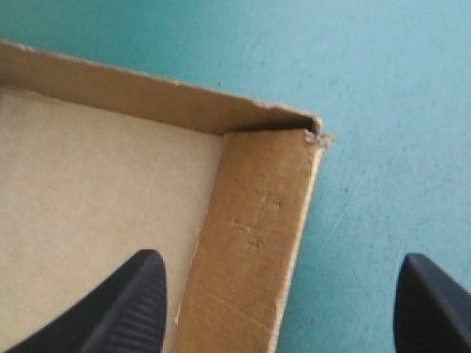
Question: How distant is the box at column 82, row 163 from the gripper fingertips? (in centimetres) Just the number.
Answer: 24.8

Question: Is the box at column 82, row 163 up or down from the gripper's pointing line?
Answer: down

